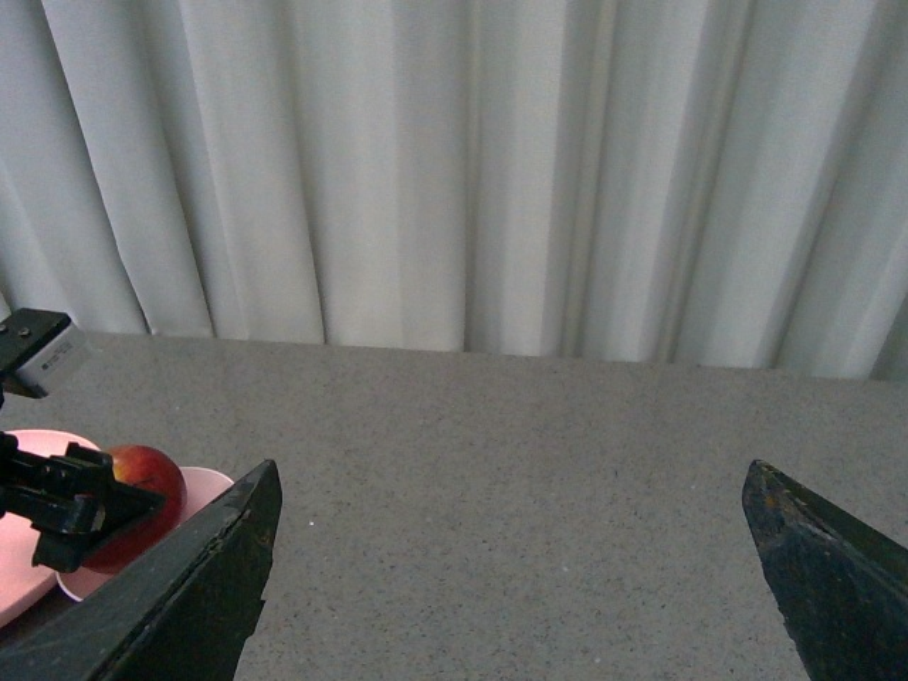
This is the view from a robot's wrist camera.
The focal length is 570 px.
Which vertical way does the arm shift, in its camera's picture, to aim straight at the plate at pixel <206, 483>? down
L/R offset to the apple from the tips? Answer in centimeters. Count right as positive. -21.8
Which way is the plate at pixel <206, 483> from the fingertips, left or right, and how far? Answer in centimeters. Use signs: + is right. -20.5
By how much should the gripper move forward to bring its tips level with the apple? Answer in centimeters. 21.0
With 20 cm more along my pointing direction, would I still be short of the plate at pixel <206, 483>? yes
